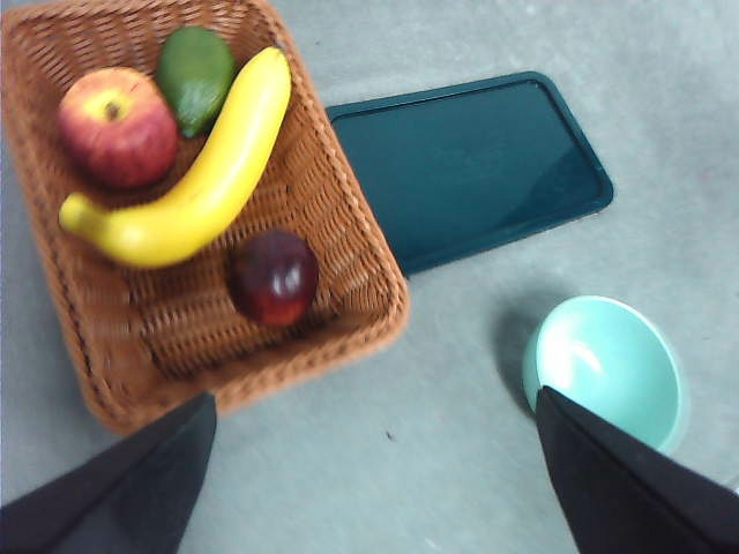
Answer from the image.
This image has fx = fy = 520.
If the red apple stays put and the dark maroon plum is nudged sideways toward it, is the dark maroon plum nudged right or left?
left
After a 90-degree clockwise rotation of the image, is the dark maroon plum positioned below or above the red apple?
below
